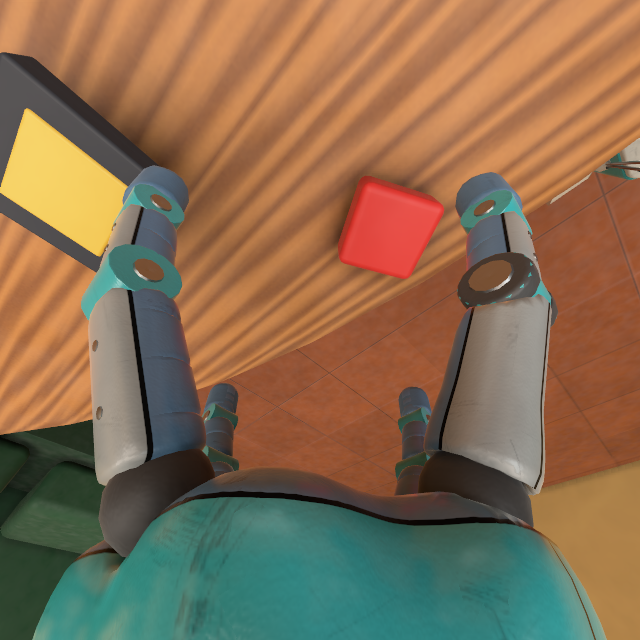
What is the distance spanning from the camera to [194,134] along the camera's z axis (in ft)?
0.52

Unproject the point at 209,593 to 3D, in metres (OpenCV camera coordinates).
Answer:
(-0.009, 0.023, 0.024)

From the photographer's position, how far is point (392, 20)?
13.1 cm

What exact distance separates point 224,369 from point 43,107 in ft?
0.69

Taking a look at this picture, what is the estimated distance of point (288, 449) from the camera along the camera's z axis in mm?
1855

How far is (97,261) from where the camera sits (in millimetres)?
158

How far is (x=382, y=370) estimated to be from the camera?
55.03 inches

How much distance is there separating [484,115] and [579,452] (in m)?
2.53

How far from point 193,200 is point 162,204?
0.12 meters

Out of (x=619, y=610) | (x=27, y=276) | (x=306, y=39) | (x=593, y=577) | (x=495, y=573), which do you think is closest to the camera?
(x=495, y=573)

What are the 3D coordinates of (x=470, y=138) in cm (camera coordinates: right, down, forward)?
(8.5, -10.2, 15.9)

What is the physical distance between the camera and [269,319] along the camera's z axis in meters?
0.24

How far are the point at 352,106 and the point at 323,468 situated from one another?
7.192 feet

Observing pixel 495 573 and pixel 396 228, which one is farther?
pixel 396 228

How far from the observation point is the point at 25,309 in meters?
0.23

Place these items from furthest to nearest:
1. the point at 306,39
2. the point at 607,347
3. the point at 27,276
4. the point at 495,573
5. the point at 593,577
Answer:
1. the point at 593,577
2. the point at 607,347
3. the point at 27,276
4. the point at 306,39
5. the point at 495,573

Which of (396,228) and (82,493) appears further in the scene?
(82,493)

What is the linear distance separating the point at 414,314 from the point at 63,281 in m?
1.14

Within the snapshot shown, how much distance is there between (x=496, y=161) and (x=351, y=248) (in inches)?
3.86

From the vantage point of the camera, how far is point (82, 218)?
143 millimetres

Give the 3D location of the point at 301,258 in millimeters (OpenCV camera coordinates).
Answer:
(-13, -44, 203)

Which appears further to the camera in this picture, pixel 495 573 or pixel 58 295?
pixel 58 295

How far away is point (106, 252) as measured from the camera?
6.2 centimetres
